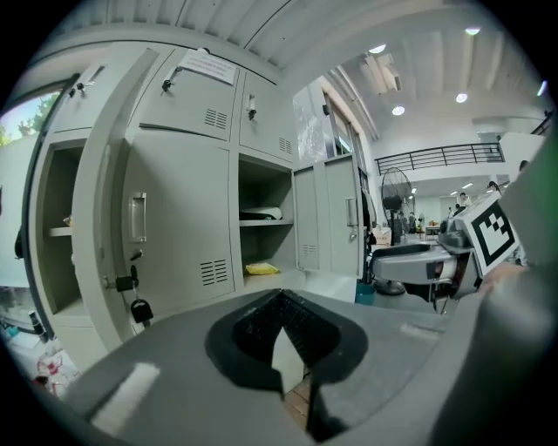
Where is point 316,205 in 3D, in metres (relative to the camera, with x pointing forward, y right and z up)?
(0.477, 0.133, 0.070)

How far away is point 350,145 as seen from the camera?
11.699 ft

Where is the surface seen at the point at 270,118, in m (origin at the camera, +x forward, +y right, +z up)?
(0.455, -0.039, 0.432)

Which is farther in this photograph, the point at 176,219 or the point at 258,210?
the point at 258,210

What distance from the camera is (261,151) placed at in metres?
0.427

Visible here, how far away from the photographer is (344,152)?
2881 millimetres

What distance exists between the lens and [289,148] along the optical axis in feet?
1.710

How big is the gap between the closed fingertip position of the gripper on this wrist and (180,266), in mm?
281

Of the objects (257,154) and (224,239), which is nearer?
(224,239)

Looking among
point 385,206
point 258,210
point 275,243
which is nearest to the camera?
point 258,210

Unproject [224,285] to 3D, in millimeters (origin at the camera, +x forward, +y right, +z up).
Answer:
(325, -152, -168)

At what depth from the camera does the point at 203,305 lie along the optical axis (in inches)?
10.98

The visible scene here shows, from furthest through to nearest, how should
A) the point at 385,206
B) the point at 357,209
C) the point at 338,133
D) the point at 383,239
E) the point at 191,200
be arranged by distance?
the point at 383,239 → the point at 338,133 → the point at 385,206 → the point at 357,209 → the point at 191,200

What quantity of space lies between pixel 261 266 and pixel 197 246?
0.811 ft

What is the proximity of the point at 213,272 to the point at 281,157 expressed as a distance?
463mm

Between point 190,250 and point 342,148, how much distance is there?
357.1 cm

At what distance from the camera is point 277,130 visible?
478mm

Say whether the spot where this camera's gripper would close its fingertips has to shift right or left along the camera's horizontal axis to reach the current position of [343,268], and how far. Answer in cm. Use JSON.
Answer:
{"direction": "right", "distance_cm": 21.0}

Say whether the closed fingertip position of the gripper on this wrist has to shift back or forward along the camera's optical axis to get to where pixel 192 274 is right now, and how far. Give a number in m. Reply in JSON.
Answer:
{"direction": "forward", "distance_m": 0.160}

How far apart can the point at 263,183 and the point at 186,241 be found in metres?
0.568

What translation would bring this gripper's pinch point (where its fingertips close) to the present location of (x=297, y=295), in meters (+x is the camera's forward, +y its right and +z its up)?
(-0.015, 0.006, -0.003)

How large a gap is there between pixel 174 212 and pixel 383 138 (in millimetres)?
7166

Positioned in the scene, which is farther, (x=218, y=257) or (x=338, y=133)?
(x=338, y=133)

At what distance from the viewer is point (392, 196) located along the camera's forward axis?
124.5 centimetres

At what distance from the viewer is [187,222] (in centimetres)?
27.0

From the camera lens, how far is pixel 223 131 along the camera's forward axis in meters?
0.332

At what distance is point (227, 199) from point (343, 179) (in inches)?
14.71
